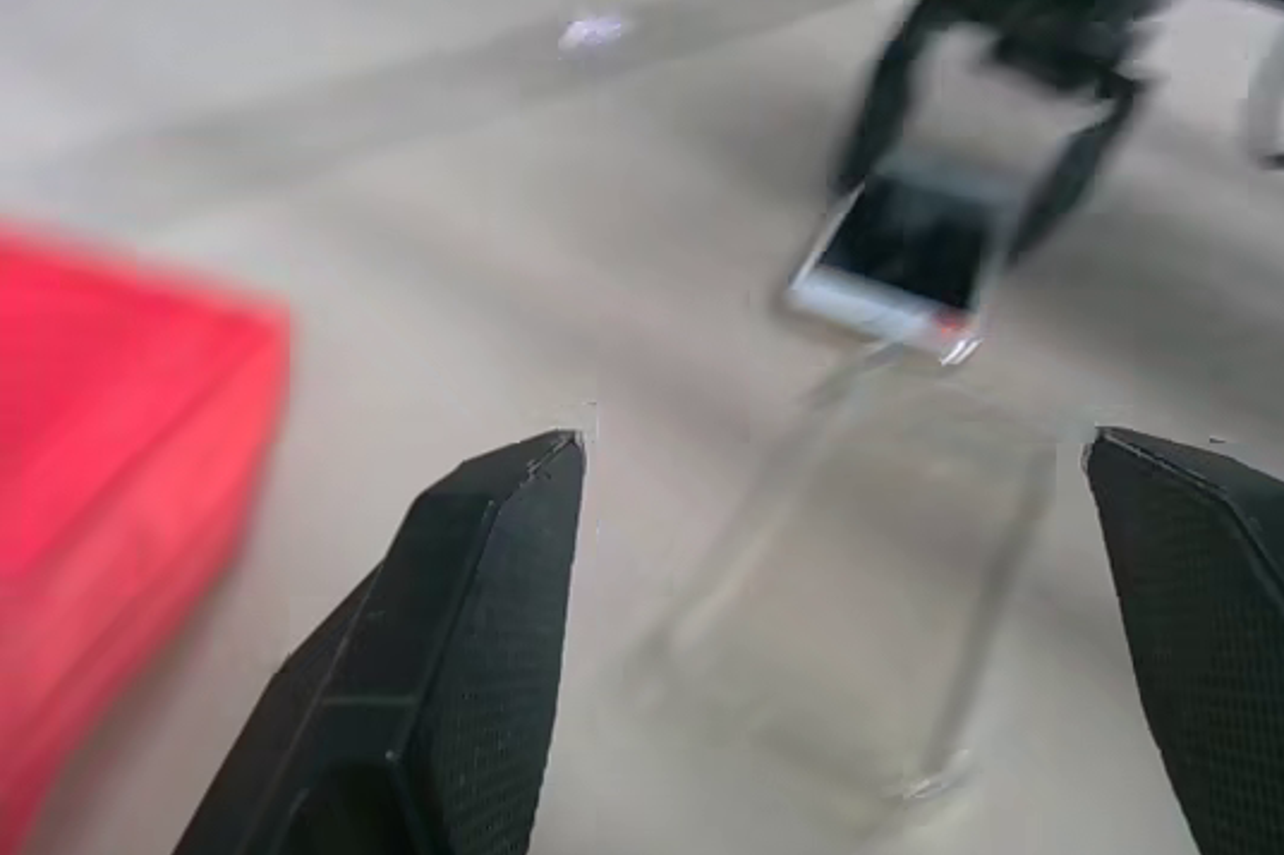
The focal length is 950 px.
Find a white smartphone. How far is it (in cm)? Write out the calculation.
Location: (906, 259)
Edge pixels: (830, 221), (995, 280)
Span in the image = sqrt((995 - 830)**2 + (280 - 221)**2) = 175 px
True span ~ 5.6 cm
Depth = focal length * true span / span in the image = 950 * 5.6 / 175 = 30.4 cm
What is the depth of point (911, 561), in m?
0.207
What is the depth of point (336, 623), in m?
0.067
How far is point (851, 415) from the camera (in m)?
0.243
